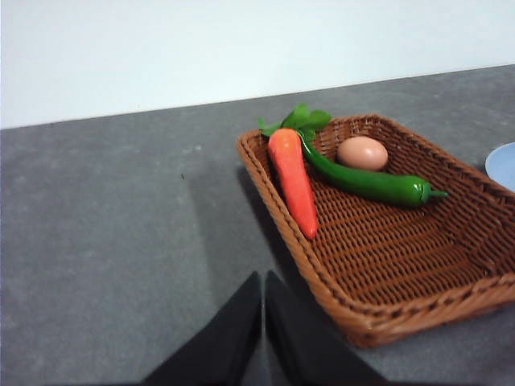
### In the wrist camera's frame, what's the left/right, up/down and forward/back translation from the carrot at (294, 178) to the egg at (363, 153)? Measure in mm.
84 to the right, then 32 up, then 52 forward

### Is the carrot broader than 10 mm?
Yes

